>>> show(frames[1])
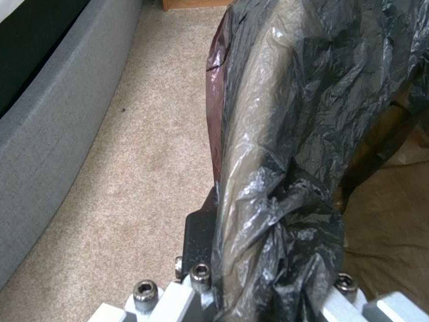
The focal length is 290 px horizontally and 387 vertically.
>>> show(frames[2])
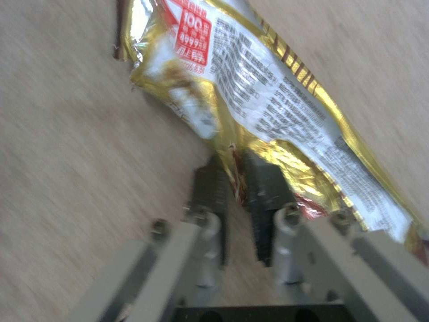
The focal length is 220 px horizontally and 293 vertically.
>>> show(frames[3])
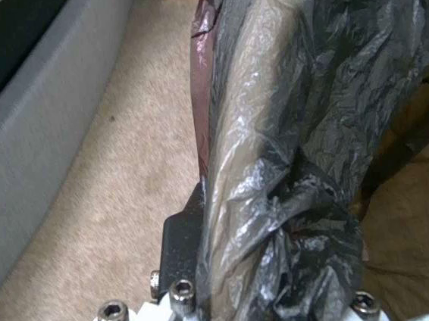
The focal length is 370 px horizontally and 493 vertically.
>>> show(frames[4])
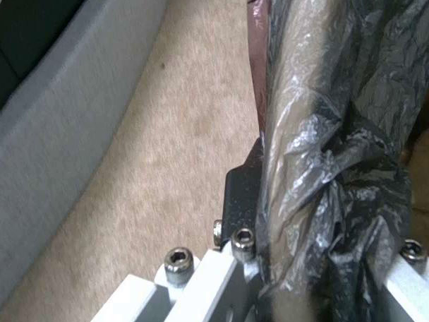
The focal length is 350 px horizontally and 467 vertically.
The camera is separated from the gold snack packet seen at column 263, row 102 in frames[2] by 117 mm.
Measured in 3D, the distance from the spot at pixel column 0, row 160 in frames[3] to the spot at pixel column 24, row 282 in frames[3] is 156 mm.
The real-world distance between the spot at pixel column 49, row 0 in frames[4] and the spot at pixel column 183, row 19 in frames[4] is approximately 398 mm.
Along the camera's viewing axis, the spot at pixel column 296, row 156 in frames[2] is 123 mm out.
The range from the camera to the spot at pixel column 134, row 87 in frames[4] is 831 mm.
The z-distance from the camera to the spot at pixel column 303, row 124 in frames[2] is 119 mm.
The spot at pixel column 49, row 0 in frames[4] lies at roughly 594 mm from the camera.
